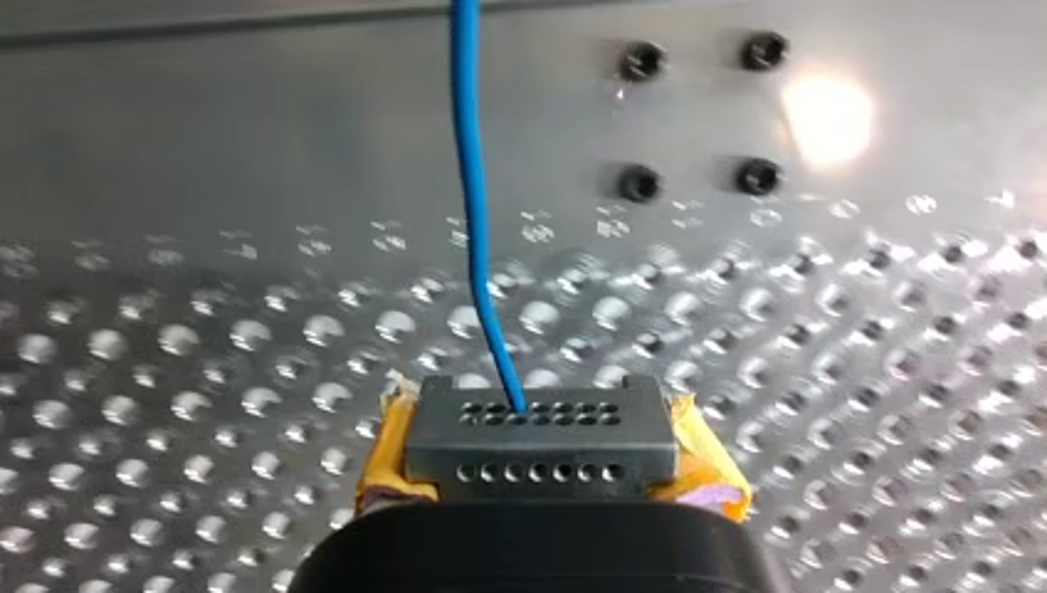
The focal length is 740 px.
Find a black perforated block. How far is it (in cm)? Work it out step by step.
Location: (544, 433)
Opposite edges: (408, 438), (675, 438)
Size in the image = 675 - 408 = 267 px
True size ~ 4.2 cm
Depth = focal length * true size / size in the image = 740 * 4.2 / 267 = 11.6 cm
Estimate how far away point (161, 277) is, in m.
0.202
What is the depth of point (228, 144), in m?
0.192
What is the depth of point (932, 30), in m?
0.183
